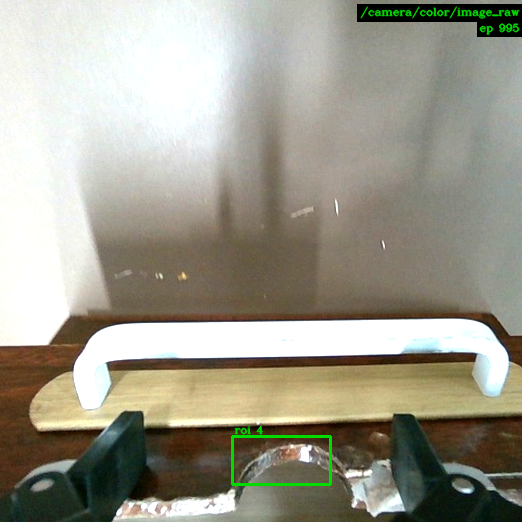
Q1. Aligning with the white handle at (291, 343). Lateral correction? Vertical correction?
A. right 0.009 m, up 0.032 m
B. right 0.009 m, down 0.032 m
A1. A.

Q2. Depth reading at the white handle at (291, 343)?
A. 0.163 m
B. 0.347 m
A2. A.

